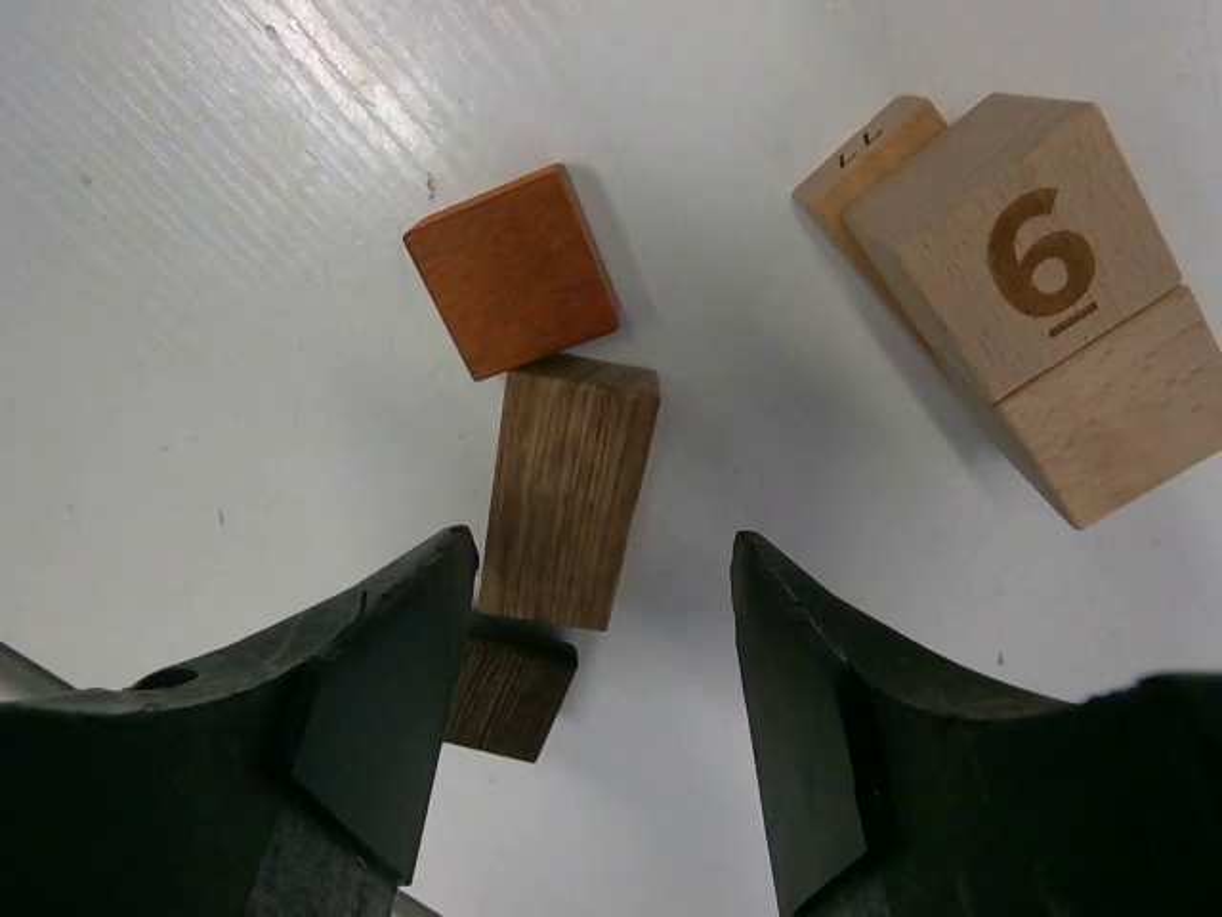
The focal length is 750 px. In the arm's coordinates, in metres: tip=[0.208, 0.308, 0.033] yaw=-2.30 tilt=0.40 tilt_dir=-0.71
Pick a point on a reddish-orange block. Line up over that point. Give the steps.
Reddish-orange block: at (512, 268)
Going straight down, the gripper lands at: (601, 525)
Gap right in the image ≈ -0.015 m
Gap up in the image ≈ 0.054 m
Image right, in the arm's axes = (cos(yaw), sin(yaw)) = (cos(-2.30), sin(-2.30)) = (-0.666, -0.746)
Image up, in the arm's axes = (-sin(yaw), cos(yaw)) = (0.746, -0.666)
Move = gap right * image right + gap up * image up = -0.015 * (-0.666, -0.746) + 0.054 * (0.746, -0.666) = (0.050, -0.025) m
Goal = tip + move = (0.208, 0.308) + (0.050, -0.025) = (0.258, 0.283) m
Length of the move = sqrt(0.050^2 + (-0.025)^2) = 0.056 m
Lined up before the move (within 0.02 m)? 0.056 >= 0.02, so no
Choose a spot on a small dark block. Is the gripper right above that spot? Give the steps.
Small dark block: at (512, 694)
Going straight down, the gripper lands at: (601, 525)
Gap right in the image ≈ -0.022 m
Gap up in the image ≈ -0.045 m
Image right, in the arm's axes = (cos(yaw), sin(yaw)) = (cos(-2.30), sin(-2.30)) = (-0.666, -0.746)
Image up, in the arm's axes = (-sin(yaw), cos(yaw)) = (0.746, -0.666)
Move = gap right * image right + gap up * image up = -0.022 * (-0.666, -0.746) + (-0.045) * (0.746, -0.666) = (-0.019, 0.046) m
Goal = tip + move = (0.208, 0.308) + (-0.019, 0.046) = (0.189, 0.354) m
Length of the move = sqrt((-0.019)^2 + 0.046^2) = 0.050 m
Lined up (within 0.02 m)? 0.050 >= 0.02, so no
